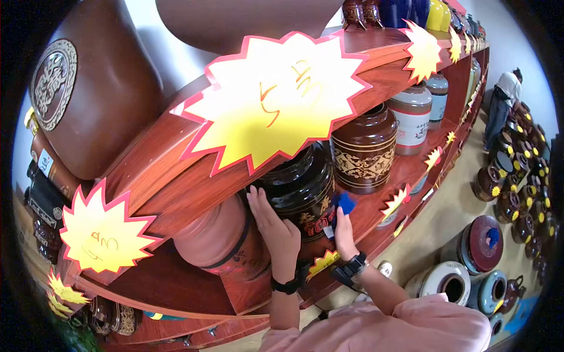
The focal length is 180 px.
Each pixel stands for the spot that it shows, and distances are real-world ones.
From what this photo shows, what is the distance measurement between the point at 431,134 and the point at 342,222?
680 mm

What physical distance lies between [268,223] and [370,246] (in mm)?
839

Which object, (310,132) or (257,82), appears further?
(310,132)

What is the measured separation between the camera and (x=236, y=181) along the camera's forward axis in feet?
0.469

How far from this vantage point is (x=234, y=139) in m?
0.111

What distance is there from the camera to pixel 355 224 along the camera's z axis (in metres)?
0.470

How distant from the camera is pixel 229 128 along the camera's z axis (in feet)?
0.340

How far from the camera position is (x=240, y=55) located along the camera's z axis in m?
0.088

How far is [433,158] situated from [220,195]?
0.703 meters

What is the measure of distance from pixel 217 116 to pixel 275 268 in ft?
1.068

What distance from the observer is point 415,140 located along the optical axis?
490mm

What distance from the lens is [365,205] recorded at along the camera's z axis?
1.627 feet

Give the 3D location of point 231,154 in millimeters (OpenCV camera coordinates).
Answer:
(-38, -17, 118)

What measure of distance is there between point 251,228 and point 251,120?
0.278 meters

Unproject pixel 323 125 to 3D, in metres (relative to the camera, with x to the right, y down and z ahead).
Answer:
(0.029, -0.046, 0.147)

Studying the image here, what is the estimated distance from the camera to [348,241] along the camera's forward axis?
383 mm

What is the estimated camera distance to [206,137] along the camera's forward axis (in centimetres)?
9.9

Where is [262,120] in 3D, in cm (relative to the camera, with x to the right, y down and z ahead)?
(-1.7, -3.9, 11.3)

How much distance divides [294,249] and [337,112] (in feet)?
0.877
